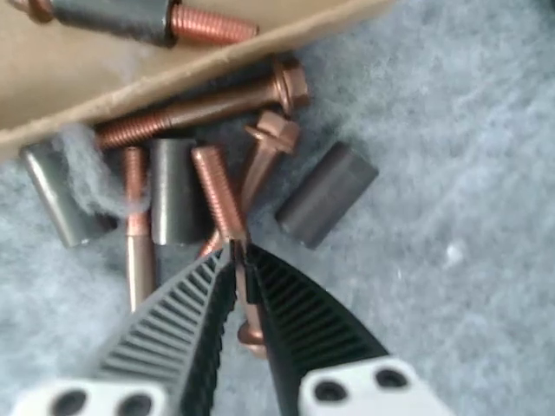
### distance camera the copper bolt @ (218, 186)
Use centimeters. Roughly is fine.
13 centimetres.

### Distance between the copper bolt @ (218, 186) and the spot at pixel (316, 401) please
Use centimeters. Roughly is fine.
8 centimetres.

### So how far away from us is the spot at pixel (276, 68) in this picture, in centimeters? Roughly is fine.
14 centimetres.

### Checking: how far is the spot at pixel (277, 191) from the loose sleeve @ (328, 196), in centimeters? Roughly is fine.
2 centimetres.

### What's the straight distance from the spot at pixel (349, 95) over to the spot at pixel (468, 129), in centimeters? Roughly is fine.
4 centimetres.

